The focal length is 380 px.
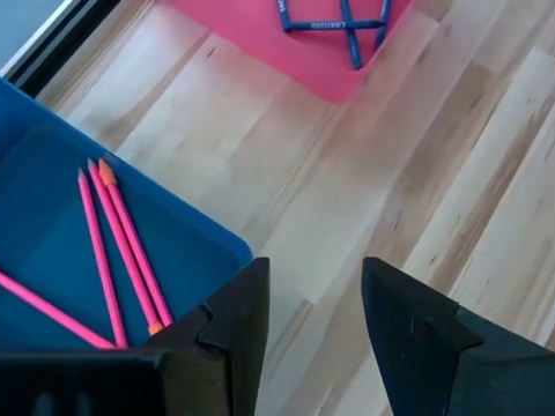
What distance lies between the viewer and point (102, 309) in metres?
0.311

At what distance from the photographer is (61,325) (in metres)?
0.309

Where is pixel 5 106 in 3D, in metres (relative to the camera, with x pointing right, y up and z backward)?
(-0.223, 0.083, -0.311)

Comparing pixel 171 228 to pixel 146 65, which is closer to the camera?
pixel 171 228

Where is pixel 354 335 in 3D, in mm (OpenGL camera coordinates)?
(64, -105, -306)

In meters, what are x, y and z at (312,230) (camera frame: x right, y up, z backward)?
(0.031, -0.020, -0.325)

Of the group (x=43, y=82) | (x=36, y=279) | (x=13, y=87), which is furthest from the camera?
(x=43, y=82)

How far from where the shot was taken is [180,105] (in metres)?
0.350

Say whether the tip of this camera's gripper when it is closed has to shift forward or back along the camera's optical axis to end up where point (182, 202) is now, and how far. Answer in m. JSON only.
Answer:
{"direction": "forward", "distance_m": 0.166}

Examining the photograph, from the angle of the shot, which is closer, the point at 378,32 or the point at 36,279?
the point at 36,279

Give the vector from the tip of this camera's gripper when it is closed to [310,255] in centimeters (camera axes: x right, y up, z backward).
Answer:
(1.5, -2.1, -21.1)

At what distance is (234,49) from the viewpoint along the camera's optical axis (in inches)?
14.24

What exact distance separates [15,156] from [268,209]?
231 millimetres

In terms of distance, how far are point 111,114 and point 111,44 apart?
7.3 centimetres

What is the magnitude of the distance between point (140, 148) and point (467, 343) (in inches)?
13.02

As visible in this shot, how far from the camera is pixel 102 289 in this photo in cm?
31.4

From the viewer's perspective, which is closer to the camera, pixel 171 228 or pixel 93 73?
pixel 171 228

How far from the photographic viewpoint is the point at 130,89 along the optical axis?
13.95 inches

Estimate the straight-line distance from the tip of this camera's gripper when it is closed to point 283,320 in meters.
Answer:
0.213

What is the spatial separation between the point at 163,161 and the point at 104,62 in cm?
11.6

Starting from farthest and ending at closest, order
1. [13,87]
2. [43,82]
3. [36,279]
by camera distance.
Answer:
1. [43,82]
2. [36,279]
3. [13,87]

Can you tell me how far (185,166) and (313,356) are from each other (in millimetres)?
197

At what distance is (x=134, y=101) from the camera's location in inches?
13.85

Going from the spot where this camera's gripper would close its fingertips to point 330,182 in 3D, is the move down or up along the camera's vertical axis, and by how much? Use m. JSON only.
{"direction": "up", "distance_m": 0.043}

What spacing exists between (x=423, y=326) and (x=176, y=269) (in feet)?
0.899

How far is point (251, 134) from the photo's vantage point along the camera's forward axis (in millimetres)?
344

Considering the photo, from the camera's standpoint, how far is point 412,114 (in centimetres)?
34.6
